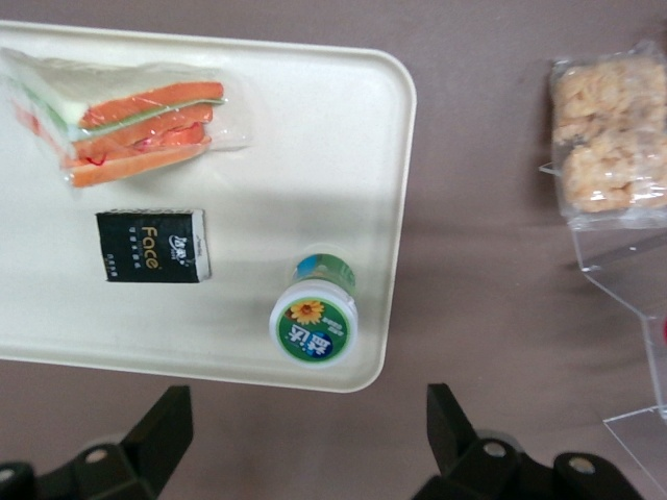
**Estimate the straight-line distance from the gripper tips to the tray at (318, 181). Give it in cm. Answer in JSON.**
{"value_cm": 18.0}

